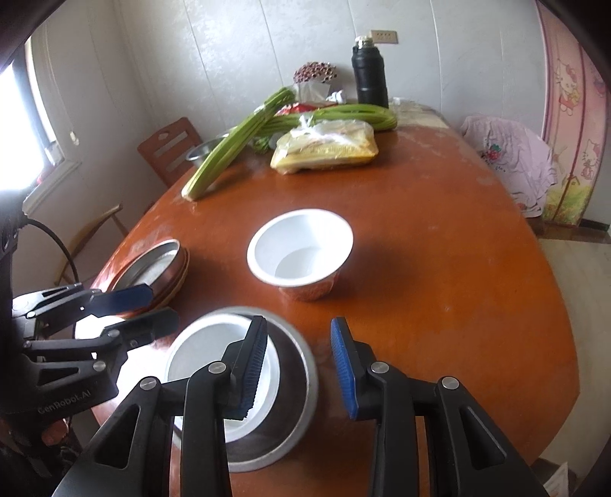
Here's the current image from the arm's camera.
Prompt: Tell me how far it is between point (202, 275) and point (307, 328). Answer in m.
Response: Roughly 0.175 m in a straight line.

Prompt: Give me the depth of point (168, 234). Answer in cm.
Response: 41.9 cm from the camera.

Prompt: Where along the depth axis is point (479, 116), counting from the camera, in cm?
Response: Approximately 74.2 cm.

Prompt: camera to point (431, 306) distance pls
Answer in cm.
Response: Close to 21.3 cm.

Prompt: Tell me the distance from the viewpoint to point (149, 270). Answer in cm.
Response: Close to 31.4 cm.

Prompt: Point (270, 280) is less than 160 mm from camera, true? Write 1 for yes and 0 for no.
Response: 0

